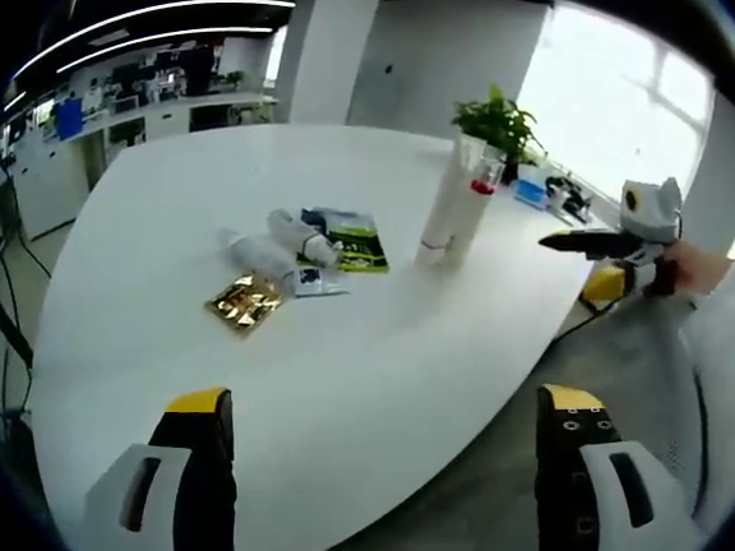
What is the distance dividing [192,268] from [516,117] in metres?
1.147

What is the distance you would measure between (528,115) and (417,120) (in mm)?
2124

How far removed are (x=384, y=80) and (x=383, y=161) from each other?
9.276ft

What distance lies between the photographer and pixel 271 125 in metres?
0.942

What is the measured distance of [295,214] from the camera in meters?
0.414

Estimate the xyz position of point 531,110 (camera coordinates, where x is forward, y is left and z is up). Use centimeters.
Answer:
(175.9, -145.3, 149.5)

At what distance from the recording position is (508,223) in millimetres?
605

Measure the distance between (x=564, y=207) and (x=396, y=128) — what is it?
8.154 ft

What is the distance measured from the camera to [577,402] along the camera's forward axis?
71 millimetres

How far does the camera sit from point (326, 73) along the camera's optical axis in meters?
2.202

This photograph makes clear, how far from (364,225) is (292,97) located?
2.587 m

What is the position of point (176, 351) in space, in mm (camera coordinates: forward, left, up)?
(198, 178, -70)

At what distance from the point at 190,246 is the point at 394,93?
10.701ft

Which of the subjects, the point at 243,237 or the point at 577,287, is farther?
the point at 577,287

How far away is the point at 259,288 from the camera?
278mm

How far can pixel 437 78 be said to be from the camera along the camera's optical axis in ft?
7.489

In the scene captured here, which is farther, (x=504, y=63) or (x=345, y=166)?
(x=504, y=63)

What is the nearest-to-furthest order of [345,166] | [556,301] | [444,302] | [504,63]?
[444,302]
[556,301]
[345,166]
[504,63]

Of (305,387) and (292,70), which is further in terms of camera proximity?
(292,70)

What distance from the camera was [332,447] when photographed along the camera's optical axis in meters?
0.174

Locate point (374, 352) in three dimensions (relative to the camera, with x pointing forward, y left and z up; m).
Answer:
(0.251, -0.007, -0.074)

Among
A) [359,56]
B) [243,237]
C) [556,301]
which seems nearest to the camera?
[243,237]

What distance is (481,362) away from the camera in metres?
0.263
